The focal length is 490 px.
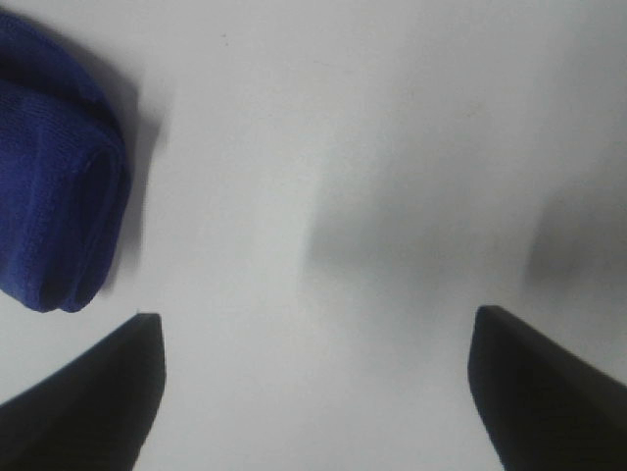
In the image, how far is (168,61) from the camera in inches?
6.87

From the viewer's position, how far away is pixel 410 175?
6.15 inches

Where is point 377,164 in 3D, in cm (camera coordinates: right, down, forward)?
(2.1, -1.8, 15.9)

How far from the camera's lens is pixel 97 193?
0.562 ft

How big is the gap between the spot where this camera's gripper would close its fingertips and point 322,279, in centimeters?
5.4

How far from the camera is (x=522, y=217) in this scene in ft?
0.488

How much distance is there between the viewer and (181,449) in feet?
0.693

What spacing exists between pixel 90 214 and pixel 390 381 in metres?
0.120

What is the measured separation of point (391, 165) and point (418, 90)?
2.4cm

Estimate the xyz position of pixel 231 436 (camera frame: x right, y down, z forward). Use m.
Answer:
(-0.033, 0.088, 0.201)

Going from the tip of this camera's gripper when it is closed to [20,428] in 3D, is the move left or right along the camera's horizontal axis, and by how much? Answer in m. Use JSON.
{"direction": "left", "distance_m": 0.043}

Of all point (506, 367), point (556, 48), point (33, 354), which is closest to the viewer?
point (506, 367)

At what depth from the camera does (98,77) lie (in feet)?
0.606

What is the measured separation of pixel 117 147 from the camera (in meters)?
0.171

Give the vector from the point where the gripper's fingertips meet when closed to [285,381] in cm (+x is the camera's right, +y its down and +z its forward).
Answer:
(-1.1, 3.1, 6.7)

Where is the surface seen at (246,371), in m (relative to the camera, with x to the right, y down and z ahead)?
(-0.026, 0.060, 0.192)

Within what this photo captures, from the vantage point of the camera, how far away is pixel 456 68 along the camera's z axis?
0.477 feet

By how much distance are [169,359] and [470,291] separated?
0.123 meters

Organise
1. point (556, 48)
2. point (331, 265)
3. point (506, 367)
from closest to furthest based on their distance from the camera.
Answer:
point (506, 367), point (556, 48), point (331, 265)

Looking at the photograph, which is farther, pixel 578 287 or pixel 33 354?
pixel 33 354

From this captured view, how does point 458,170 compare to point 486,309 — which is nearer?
point 486,309

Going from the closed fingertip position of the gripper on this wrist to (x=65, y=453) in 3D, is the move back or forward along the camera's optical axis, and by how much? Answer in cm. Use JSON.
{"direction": "back", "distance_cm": 4.5}

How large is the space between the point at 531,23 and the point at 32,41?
168mm

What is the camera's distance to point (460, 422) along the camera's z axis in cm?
16.9

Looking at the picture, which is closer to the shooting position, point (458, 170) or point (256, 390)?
point (458, 170)

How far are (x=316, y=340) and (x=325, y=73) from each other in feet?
0.309

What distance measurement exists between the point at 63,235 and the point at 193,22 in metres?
0.084
